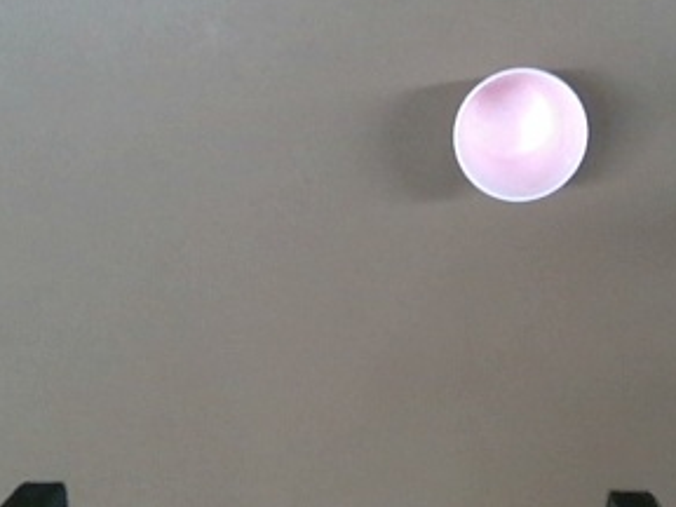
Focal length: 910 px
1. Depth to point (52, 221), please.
25.2 inches.
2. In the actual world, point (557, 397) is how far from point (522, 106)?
8.3 inches.
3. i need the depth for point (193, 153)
24.3 inches.
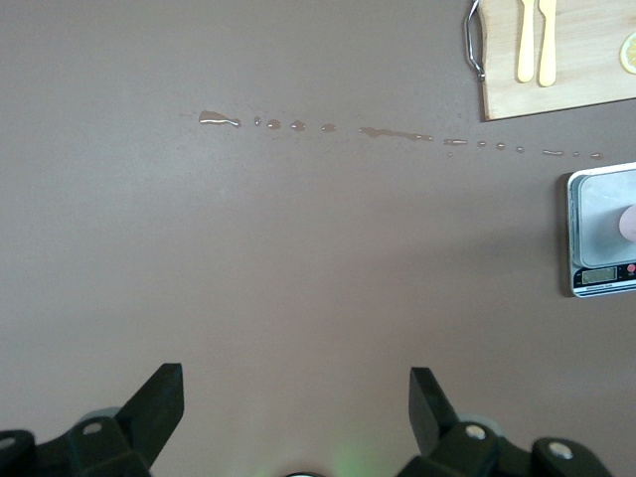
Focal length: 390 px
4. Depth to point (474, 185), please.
23.7 inches.
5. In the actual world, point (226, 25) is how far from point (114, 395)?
24.9 inches.
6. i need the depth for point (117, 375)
26.0 inches.
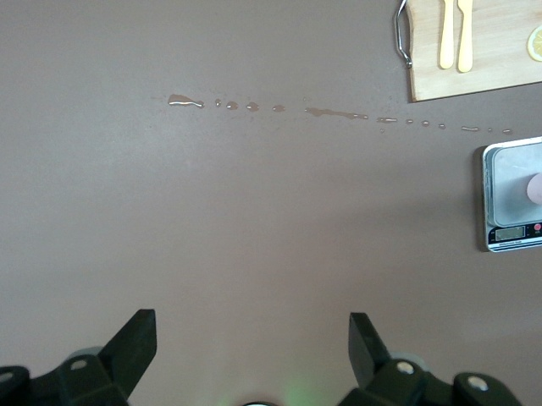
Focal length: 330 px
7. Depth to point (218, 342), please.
26.4 inches.
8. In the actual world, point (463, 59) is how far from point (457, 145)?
5.8 inches.
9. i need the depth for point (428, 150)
23.6 inches.
